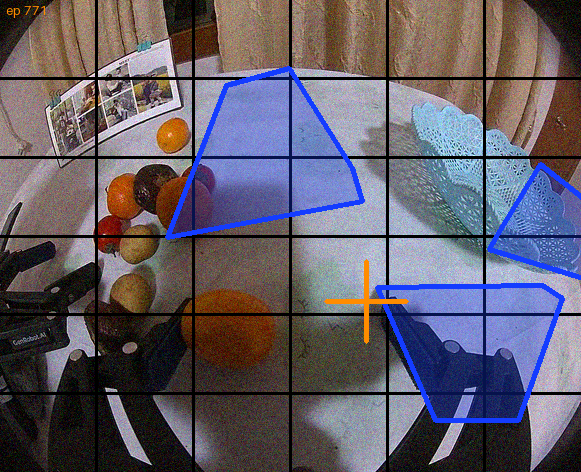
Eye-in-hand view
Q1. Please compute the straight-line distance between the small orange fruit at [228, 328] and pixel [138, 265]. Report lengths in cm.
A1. 9.6 centimetres.

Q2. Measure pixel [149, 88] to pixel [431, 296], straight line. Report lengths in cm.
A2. 46.1 centimetres.

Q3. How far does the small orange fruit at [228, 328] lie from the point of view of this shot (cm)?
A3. 8.2 centimetres.

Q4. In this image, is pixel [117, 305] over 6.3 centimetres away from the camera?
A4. Yes.

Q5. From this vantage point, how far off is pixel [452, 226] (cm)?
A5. 14.6 centimetres.

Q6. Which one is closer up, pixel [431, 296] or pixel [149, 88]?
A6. Pixel [431, 296].

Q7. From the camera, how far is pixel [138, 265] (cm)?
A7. 13.1 centimetres.

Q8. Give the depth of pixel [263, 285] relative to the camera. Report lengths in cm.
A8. 12.3 centimetres.

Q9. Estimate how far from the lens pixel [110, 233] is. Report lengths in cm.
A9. 12.5 centimetres.

